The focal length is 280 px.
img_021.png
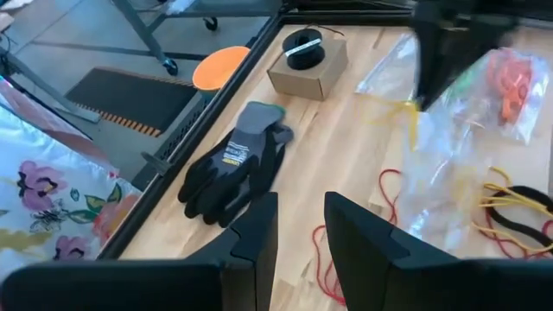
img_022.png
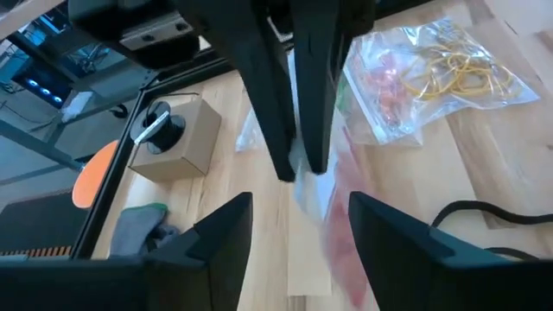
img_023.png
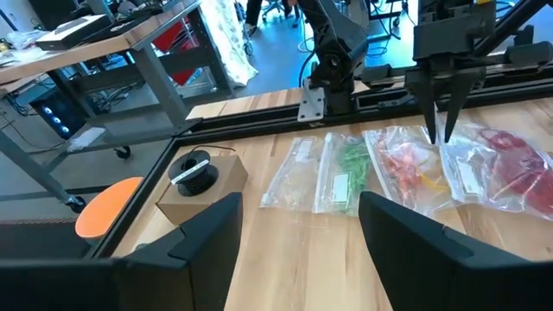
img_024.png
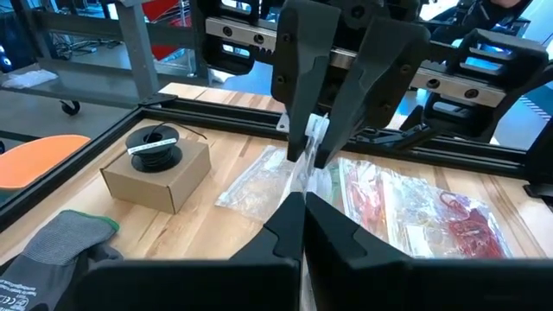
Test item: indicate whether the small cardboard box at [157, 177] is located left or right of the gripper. left
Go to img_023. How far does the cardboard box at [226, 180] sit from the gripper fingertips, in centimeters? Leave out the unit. 32.5
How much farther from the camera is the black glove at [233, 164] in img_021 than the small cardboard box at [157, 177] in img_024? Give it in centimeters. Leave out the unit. 8.6
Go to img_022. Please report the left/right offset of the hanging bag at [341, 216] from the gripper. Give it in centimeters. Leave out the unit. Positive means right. +5.4
